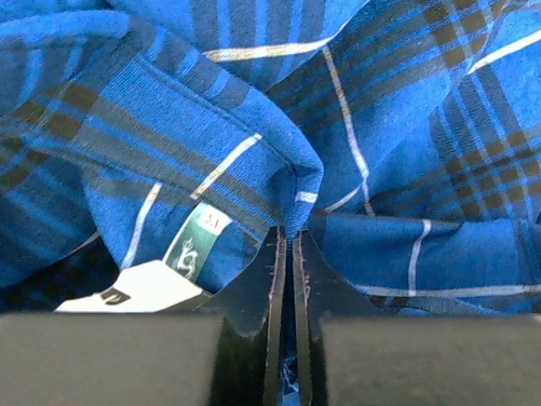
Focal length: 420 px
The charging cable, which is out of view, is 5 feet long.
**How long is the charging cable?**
The charging cable is 5 feet long.

**Could you estimate how far the point at pixel (x=197, y=248) is from the camera in millimetres?**
It's about 135 mm away.

**Measure the straight-line distance from the point at pixel (x=197, y=248) to the spot at pixel (x=458, y=229). Give it in millimetres.**
About 125 mm, straight-line.

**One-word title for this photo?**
Plaid

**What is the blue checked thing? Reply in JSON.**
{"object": "fabric"}

**Estimate the camera's range to the spot at pixel (x=458, y=229). Give it in millimetres.**
192 mm or so.

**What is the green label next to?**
The green label is next to a white tag.

